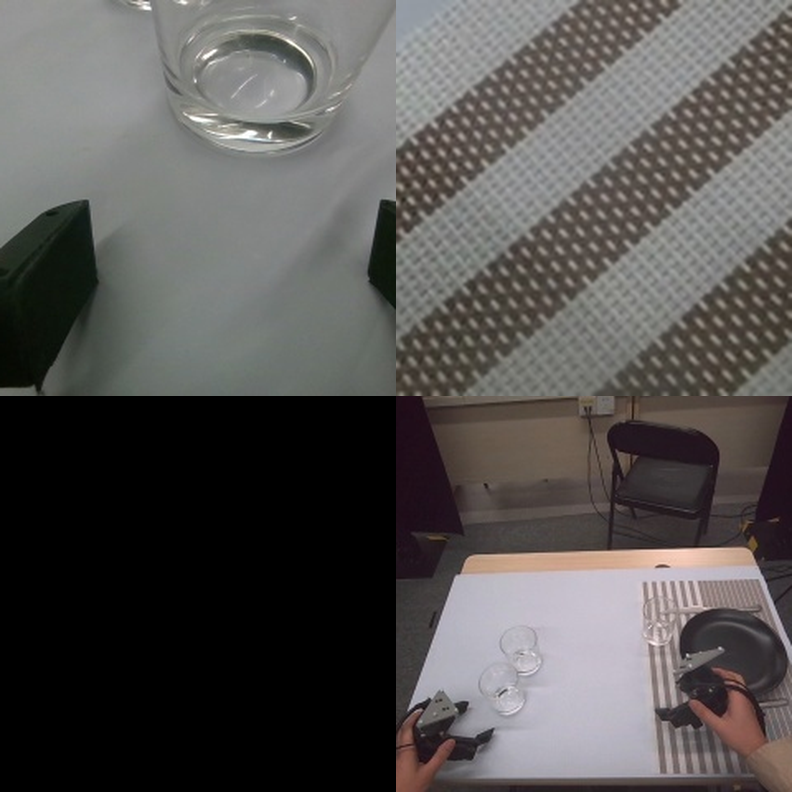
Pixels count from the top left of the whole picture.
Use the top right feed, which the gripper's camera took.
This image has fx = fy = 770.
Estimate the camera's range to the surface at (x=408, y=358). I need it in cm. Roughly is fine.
About 11 centimetres
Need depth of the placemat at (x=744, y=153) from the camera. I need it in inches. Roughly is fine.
About 4 inches
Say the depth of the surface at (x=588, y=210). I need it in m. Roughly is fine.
About 0.11 metres
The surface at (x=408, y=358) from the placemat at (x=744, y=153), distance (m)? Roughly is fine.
About 0.06 metres
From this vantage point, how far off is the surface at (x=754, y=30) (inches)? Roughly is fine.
About 5 inches
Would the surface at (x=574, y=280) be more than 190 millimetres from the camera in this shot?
No
